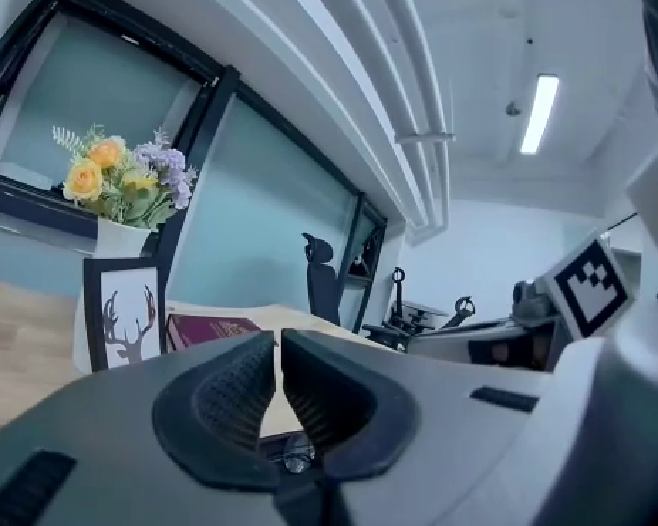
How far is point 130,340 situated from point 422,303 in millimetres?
3718

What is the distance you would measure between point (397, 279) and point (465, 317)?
1078 millimetres

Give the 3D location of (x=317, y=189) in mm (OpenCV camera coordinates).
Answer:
(-79, -591, 1668)

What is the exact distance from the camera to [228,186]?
3.202 feet

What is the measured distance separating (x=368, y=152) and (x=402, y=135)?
0.30 metres

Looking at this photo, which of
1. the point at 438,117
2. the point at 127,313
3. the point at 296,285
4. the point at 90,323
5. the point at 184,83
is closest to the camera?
the point at 90,323

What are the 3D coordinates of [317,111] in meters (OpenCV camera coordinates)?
(-0.029, -0.839, 1.020)

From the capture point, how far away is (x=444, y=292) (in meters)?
3.34

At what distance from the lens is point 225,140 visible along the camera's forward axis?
2.892ft

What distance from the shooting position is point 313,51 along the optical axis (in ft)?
2.54

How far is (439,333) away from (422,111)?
4.895 feet

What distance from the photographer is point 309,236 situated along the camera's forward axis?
1227mm

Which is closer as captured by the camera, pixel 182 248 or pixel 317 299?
pixel 182 248

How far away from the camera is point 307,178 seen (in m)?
1.53

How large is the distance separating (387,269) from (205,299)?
2.51 m

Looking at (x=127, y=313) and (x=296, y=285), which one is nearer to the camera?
(x=127, y=313)

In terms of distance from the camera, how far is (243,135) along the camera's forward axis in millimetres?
965

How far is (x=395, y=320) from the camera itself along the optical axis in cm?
258.0

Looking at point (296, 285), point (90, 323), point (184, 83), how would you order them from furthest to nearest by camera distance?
1. point (296, 285)
2. point (184, 83)
3. point (90, 323)

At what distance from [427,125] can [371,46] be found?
689 millimetres

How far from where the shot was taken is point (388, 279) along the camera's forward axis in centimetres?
304.1

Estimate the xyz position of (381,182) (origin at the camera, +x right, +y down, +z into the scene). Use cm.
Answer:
(50.6, -72.6, 191.5)

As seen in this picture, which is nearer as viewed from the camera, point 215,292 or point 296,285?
point 215,292
